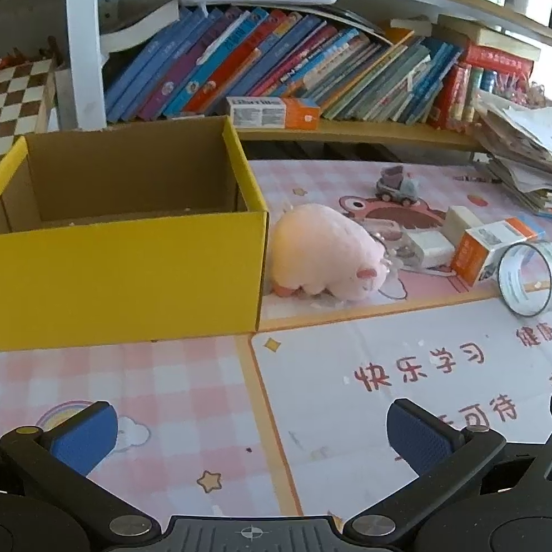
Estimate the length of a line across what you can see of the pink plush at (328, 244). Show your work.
True size ~ 7.2 cm
Edge pixels: (326, 289), (331, 209)
Apparent size = sqrt((331 - 326)**2 + (289 - 209)**2) = 80 px
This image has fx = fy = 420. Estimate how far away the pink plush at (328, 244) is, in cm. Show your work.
Depth = focal length * true size / apparent size = 420 * 7.2 / 80 = 37.8 cm
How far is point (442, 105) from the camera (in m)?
0.691
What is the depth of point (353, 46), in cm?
59.5
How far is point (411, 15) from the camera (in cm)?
66.8
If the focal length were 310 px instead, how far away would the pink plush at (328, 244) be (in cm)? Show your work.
Depth = focal length * true size / apparent size = 310 * 7.2 / 80 = 27.9 cm
